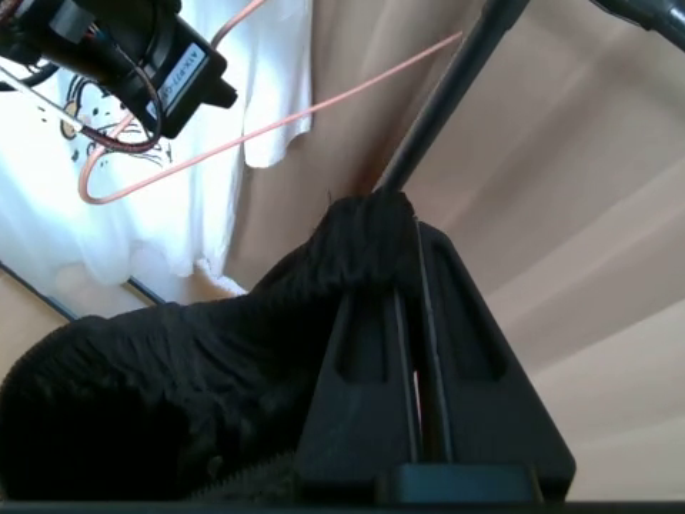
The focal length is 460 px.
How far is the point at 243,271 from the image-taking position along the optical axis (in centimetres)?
109.7

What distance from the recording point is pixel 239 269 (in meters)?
1.078

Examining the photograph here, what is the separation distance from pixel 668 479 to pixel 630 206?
0.627 metres

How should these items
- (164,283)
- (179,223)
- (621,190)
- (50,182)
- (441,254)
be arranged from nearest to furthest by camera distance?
(441,254), (621,190), (50,182), (179,223), (164,283)

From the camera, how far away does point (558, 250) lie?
61.0 centimetres

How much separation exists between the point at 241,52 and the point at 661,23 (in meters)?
0.469

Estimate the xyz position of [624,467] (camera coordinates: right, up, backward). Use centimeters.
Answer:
(55.4, -41.4, -87.8)

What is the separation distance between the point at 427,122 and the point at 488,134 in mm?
250

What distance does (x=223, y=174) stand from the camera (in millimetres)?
763

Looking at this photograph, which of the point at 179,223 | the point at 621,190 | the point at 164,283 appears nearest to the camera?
the point at 621,190

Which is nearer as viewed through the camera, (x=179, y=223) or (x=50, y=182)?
(x=50, y=182)

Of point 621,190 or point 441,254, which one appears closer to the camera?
point 441,254

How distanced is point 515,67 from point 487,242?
10.58 inches

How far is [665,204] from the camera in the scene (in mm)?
489

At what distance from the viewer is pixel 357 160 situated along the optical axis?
2.419ft

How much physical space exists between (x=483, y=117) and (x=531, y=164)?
0.085m

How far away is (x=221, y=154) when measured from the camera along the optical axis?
723mm

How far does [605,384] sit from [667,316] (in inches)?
8.23

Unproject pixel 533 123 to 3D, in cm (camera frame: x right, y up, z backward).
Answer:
(22.0, 15.5, -52.2)

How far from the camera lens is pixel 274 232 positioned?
0.970 m

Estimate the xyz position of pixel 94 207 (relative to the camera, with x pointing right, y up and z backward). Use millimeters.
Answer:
(-396, 80, -757)

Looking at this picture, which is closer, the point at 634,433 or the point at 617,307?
the point at 617,307

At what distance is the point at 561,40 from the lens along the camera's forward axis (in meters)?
0.444
